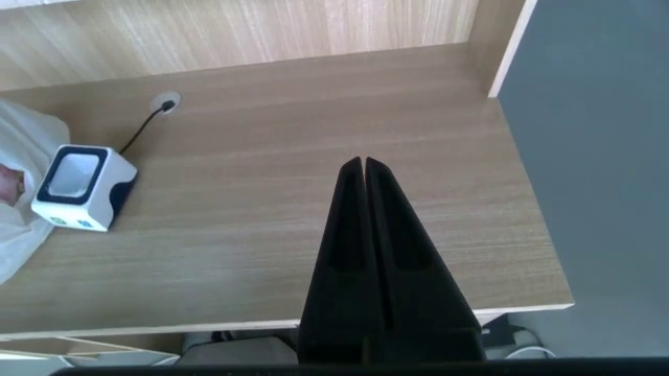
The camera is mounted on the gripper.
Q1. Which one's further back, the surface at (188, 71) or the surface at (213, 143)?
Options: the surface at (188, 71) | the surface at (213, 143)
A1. the surface at (188, 71)

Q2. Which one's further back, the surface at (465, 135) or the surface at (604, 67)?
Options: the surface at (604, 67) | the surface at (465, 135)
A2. the surface at (604, 67)

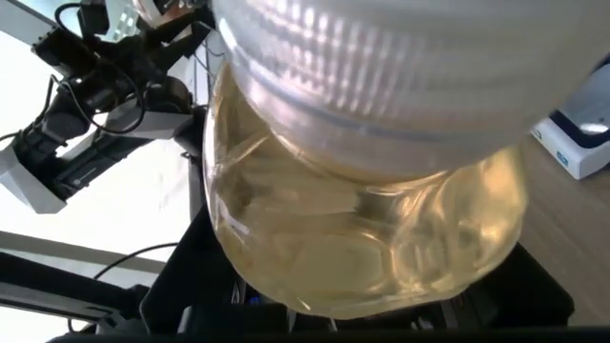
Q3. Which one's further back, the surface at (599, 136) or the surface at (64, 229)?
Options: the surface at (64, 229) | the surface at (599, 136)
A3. the surface at (64, 229)

